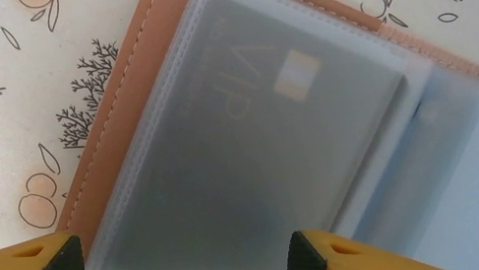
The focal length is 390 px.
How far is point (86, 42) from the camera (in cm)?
10.0
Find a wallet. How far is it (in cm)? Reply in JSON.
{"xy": [267, 112], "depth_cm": 9.7}
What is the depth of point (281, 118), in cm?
9.7
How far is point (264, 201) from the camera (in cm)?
10.0
